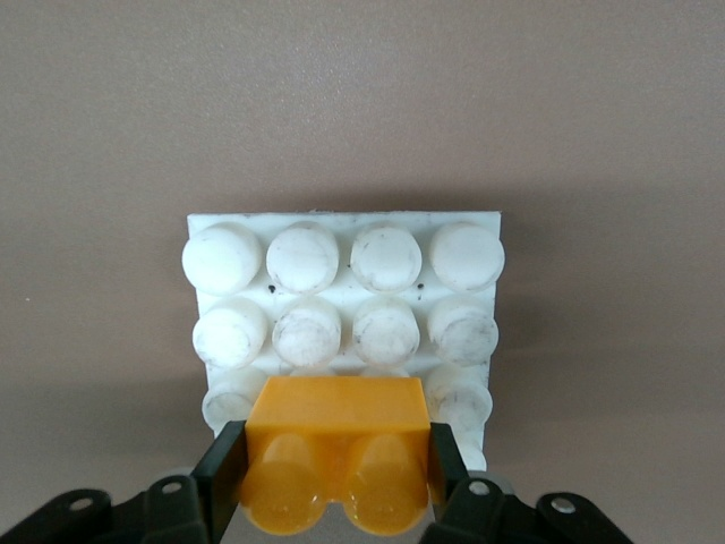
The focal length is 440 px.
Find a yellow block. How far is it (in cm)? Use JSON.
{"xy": [338, 436], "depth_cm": 13.9}
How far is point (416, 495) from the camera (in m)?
0.13
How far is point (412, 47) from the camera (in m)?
0.17
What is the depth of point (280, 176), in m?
0.18
